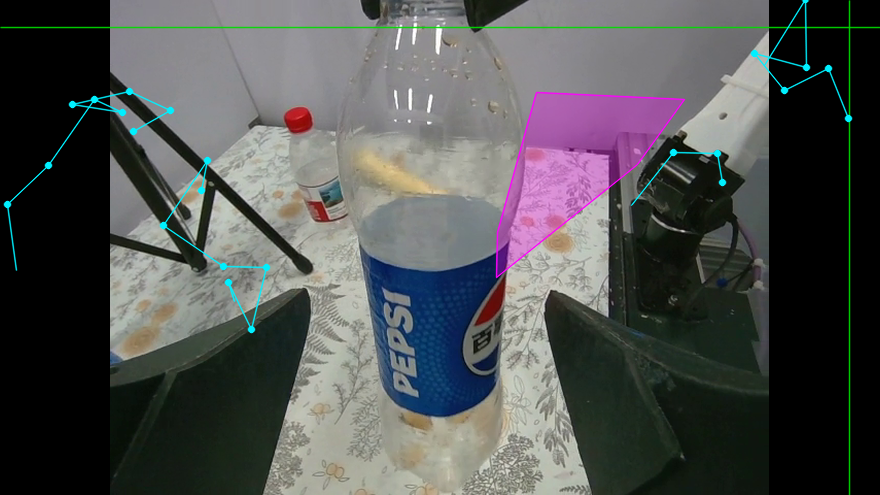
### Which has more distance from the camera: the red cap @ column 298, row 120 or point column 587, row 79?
Point column 587, row 79 is farther.

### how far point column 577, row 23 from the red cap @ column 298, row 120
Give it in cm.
Roughly 44.8 cm in a straight line.

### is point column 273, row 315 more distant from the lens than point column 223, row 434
yes

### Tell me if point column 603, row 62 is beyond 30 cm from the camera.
yes

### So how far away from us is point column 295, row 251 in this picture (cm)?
Close to 51.4 cm.

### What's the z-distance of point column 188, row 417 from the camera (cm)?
Close to 7.8 cm.

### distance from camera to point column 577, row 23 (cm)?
Estimated at 61.0 cm.

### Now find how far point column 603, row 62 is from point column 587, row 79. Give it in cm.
About 3.5 cm, straight-line.

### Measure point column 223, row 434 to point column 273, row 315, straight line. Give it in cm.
roughly 3.6 cm

